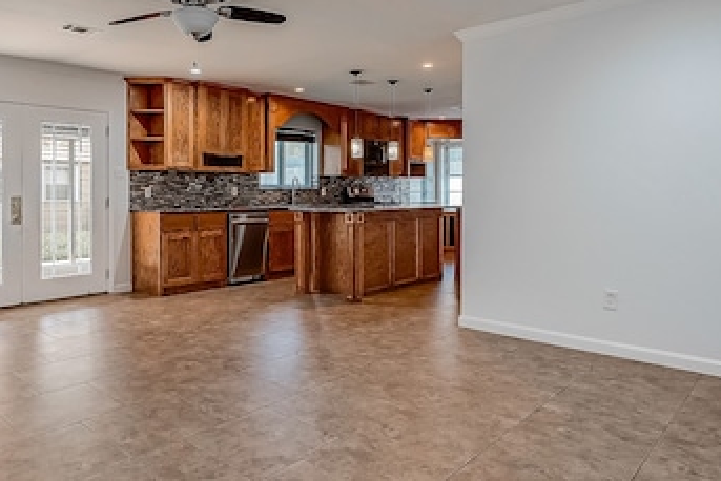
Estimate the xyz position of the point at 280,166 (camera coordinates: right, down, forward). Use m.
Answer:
(-1.29, -1.16, 8.31)

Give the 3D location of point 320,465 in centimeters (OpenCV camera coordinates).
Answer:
(-20, 96, 248)

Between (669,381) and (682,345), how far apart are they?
347mm

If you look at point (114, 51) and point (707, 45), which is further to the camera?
point (114, 51)

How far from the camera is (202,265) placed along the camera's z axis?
254 inches

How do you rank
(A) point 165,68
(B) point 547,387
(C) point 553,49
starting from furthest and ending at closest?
(A) point 165,68
(C) point 553,49
(B) point 547,387

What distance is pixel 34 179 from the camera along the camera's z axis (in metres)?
5.21

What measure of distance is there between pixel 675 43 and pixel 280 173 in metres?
5.58

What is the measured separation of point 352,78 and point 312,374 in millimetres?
4153

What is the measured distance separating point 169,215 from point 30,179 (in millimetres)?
1493

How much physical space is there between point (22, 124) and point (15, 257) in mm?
1347

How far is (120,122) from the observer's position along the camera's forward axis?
19.5 feet

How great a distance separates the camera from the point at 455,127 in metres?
10.7

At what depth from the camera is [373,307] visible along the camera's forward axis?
18.6ft

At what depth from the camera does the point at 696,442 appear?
294cm

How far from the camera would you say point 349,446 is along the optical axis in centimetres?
267

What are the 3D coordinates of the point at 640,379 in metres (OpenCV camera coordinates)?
(1.68, 0.83, 3.80)

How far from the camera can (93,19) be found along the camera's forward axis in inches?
153

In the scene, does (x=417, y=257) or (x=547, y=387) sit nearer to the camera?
(x=547, y=387)

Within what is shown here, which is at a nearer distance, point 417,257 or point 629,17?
point 629,17

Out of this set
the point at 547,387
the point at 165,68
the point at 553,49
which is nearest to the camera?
the point at 547,387

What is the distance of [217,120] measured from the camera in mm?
6697

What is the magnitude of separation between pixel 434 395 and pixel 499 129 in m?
2.30
